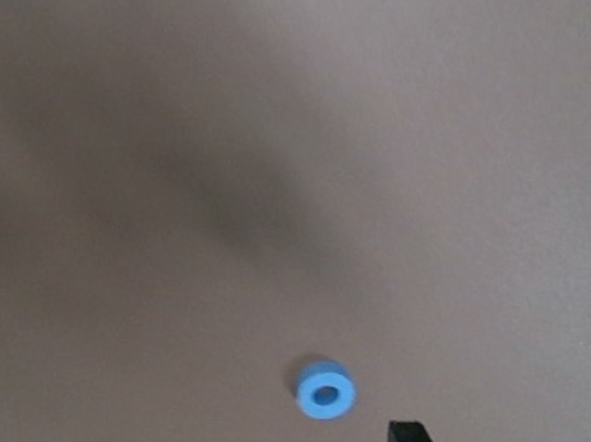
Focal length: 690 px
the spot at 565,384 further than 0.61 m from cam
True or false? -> False.
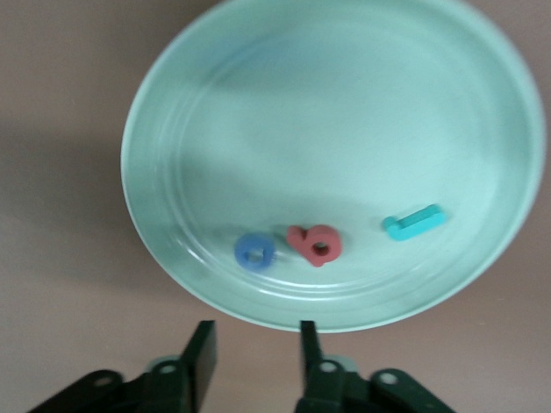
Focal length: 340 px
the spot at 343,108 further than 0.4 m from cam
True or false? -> False.
